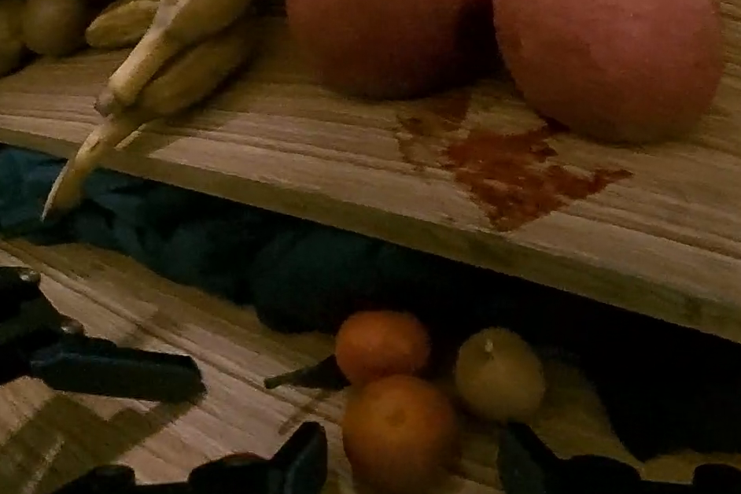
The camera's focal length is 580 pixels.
Question: In top-left-origin pixel coordinates, would checking whether the y of the yellowish round fruit at pixel column 499, row 374 exceeds the y of the red stain return true?
Answer: Yes

Question: Pushing the red stain from its right side in the image, would it travel toward the edge or the middle of the photo?
Answer: The middle

